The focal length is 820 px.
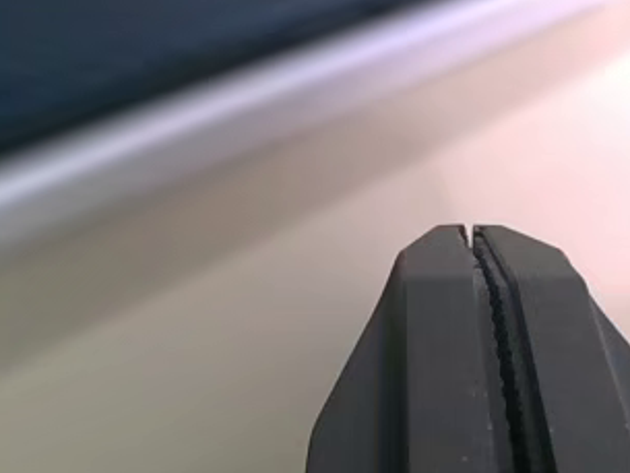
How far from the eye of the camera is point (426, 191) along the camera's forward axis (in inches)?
4.84

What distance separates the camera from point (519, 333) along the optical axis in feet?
0.23

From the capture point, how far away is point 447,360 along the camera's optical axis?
67mm

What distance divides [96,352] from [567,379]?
6.2 centimetres

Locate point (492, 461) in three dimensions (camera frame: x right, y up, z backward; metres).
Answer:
(0.013, -0.016, -0.059)

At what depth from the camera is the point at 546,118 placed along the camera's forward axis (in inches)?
4.97

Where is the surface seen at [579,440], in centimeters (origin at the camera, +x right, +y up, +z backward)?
(2.0, -1.5, -6.0)

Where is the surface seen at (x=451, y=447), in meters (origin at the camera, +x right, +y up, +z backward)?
(0.010, -0.016, -0.060)

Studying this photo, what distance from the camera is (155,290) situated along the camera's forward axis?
0.355 feet

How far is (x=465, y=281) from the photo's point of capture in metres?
0.08

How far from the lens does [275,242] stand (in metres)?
0.11

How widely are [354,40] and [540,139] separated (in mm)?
35

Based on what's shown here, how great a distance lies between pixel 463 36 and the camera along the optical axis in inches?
4.81

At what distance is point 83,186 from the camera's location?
0.10 meters

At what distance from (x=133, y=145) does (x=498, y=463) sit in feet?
0.20
